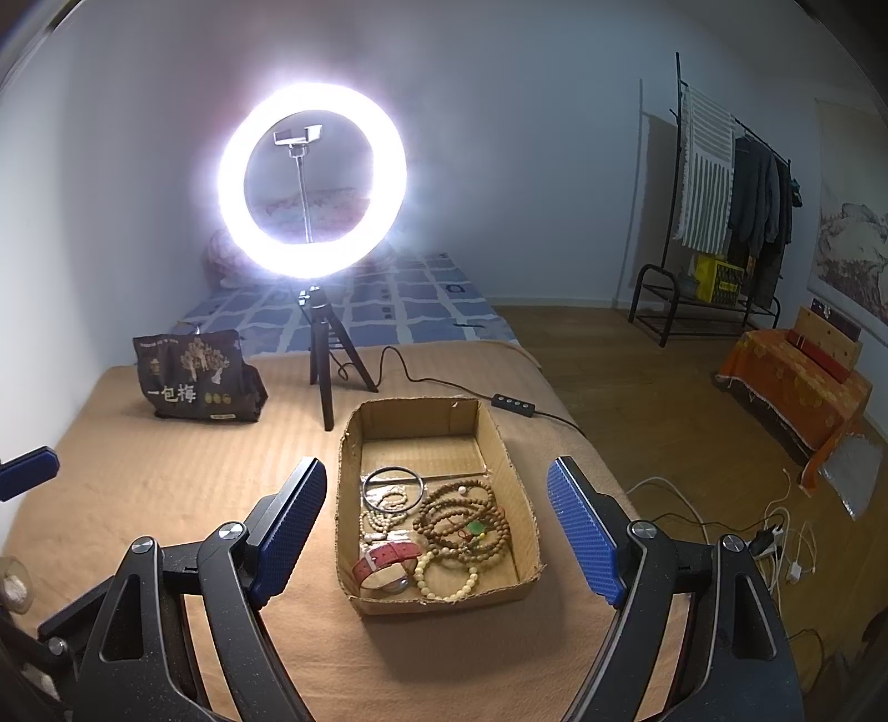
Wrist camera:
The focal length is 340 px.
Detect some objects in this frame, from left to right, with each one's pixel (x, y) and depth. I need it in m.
black snack bag: [202, 376], 0.442 m
ring light: [316, 260], 0.414 m
red strap: [383, 556], 0.249 m
brown bead bracelet: [439, 517], 0.337 m
cardboard box: [442, 440], 0.457 m
yellow box: [720, 281], 1.463 m

